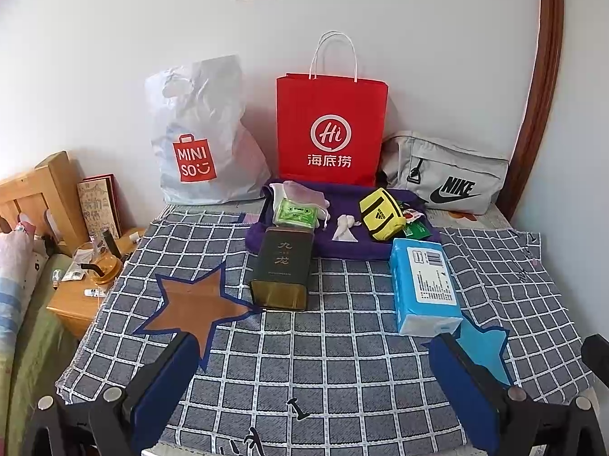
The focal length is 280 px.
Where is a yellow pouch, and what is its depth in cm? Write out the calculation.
Pixel: (382, 213)
Edges: (365, 226), (399, 204)
Size in the image = √((399 − 365)² + (226 − 204)²) = 40 px
Physical size ≈ 8.0 cm
Distance from the camera = focal length × physical size / size in the image = 280 × 8.0 / 40 = 56.0 cm
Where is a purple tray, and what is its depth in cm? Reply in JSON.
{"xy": [346, 248], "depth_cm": 47.4}
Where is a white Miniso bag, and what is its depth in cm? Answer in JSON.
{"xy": [199, 137], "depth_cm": 45.7}
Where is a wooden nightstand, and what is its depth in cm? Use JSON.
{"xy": [87, 282], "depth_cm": 60.2}
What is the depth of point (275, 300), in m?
0.395
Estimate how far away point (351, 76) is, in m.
0.560
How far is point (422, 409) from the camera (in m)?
0.297
